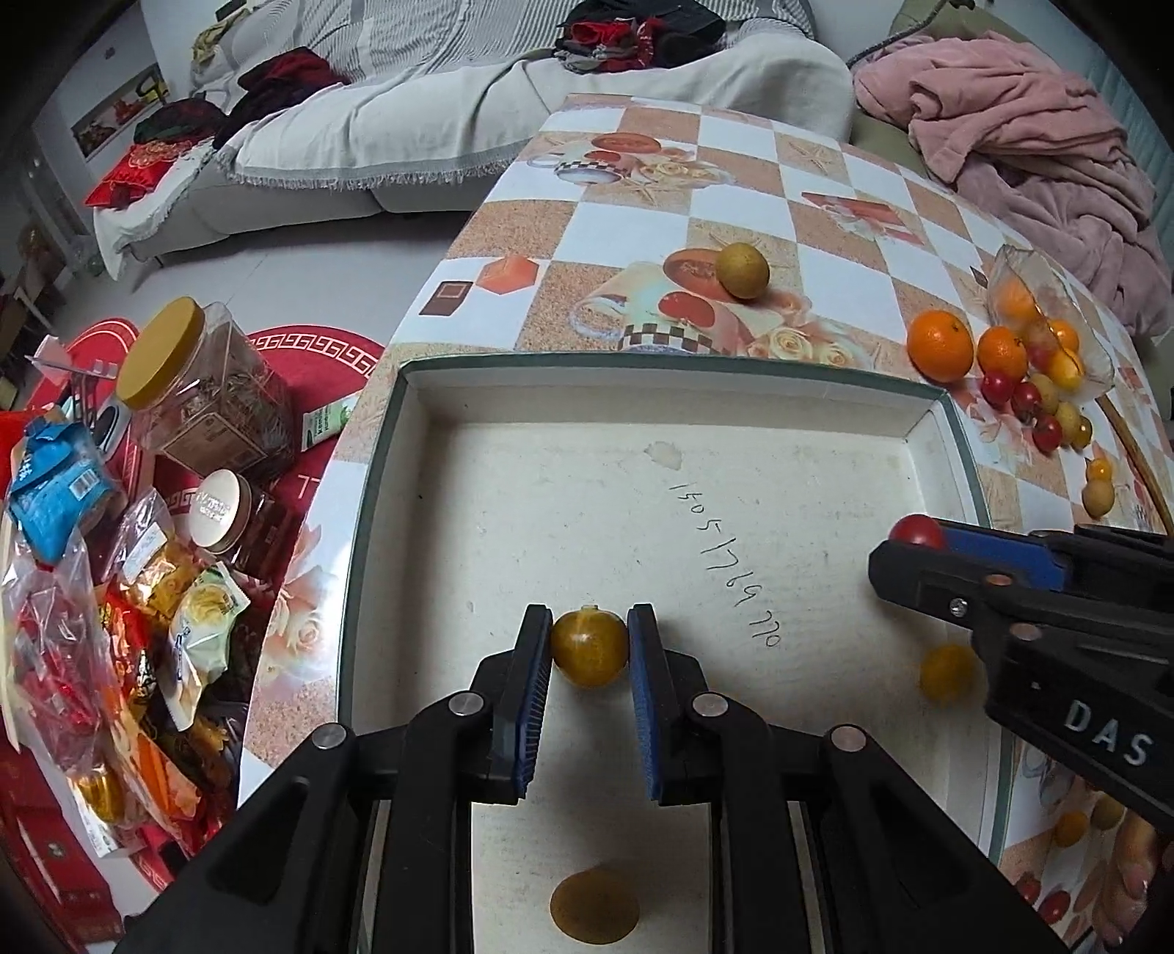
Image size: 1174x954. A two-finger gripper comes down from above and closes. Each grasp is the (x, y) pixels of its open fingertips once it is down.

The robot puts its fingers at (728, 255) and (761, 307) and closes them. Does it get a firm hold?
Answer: Yes

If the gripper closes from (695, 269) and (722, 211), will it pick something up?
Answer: No

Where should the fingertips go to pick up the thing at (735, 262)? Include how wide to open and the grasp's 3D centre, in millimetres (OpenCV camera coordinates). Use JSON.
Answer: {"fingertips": [[693, 264], [787, 296]], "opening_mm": 49, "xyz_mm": [72, -108, 194]}

